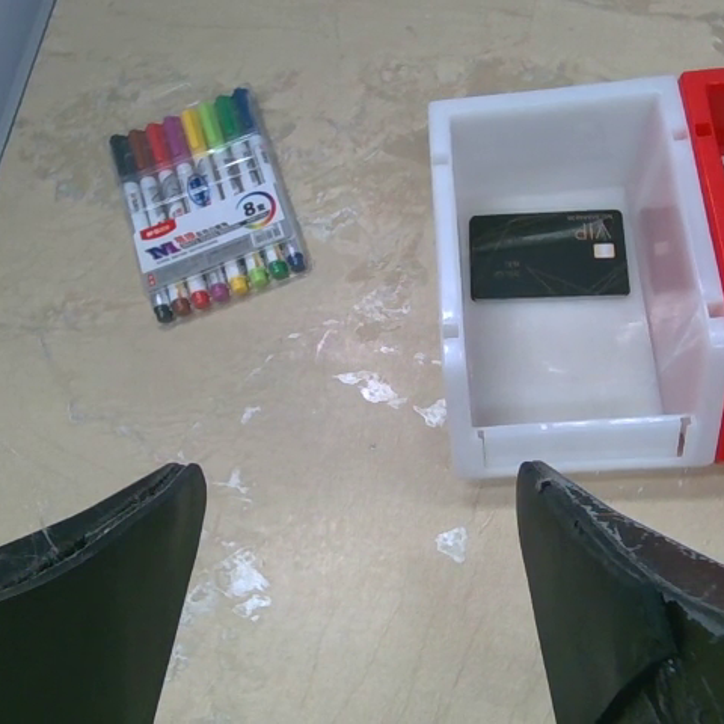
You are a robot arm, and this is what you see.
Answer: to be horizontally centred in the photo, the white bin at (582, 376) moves left.
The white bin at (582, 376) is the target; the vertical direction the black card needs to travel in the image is down.
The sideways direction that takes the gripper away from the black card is left.
